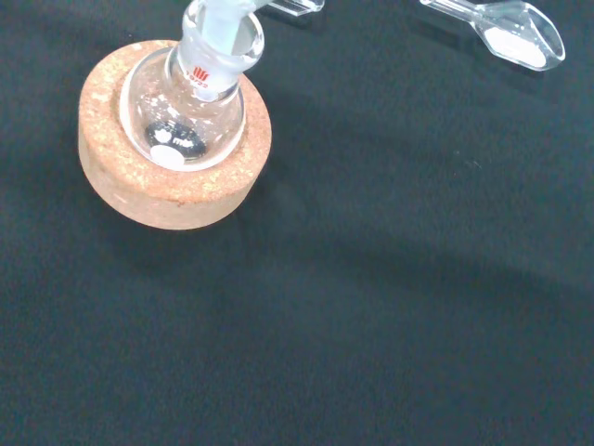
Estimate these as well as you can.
Prompt: i need the depth for the spot at (177,33)
Response: Its depth is about 29.0cm.

Prompt: The spot at (337,87) or the spot at (525,24): which one is farther away from the camera?
Response: The spot at (525,24), it's more distant.

Prompt: How far do you reckon the spot at (78,174) is from the spot at (467,137)?
Response: roughly 21.7cm

Prompt: Between the spot at (467,137) and the spot at (252,320), which is at greater depth?
Response: The spot at (467,137) is the farther one.

Prompt: Depth check: is the spot at (78,174) in front of the spot at (430,55) from the camera's point of view?
Response: yes

